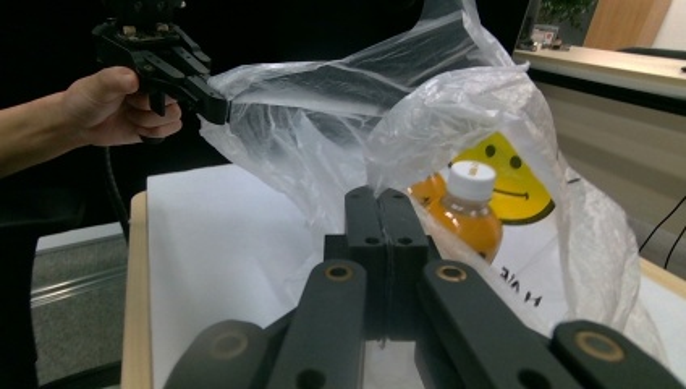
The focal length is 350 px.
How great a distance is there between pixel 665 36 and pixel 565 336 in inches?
172.45

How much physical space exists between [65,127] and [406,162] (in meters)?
0.378

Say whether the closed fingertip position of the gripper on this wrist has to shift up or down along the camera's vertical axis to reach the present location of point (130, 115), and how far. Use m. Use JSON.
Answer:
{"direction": "up", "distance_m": 0.085}

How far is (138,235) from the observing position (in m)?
0.447

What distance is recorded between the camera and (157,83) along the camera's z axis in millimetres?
293

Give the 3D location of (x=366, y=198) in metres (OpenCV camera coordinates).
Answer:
(0.008, 0.001, 0.114)

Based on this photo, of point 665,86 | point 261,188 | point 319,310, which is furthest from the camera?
point 665,86

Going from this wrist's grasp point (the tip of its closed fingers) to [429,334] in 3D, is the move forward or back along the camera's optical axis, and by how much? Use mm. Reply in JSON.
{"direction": "back", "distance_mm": 38}

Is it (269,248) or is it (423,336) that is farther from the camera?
(269,248)

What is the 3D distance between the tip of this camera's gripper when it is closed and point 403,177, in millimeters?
30

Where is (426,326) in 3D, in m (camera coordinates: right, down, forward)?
(0.018, 0.029, 0.076)

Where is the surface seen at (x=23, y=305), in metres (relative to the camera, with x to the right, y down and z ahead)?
(-0.392, 0.137, 0.430)

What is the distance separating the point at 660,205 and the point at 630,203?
0.090m

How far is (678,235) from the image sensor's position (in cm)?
122.4

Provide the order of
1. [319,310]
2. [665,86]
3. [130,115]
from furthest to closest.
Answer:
[665,86] > [130,115] > [319,310]

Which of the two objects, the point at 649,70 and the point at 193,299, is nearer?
the point at 193,299

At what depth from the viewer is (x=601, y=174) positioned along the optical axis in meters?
1.388

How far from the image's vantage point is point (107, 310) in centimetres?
122.8

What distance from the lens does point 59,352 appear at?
1.086 metres

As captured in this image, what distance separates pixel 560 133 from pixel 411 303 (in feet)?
5.549

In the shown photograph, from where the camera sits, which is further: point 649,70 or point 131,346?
point 649,70

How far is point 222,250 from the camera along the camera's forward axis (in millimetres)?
417

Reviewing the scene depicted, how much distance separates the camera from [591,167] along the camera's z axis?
4.634 feet

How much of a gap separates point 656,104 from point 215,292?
1139 millimetres

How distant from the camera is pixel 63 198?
1.396 feet

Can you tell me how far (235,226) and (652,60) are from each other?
6.034ft

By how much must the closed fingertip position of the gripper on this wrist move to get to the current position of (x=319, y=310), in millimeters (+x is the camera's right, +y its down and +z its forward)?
(-13, 14, -51)
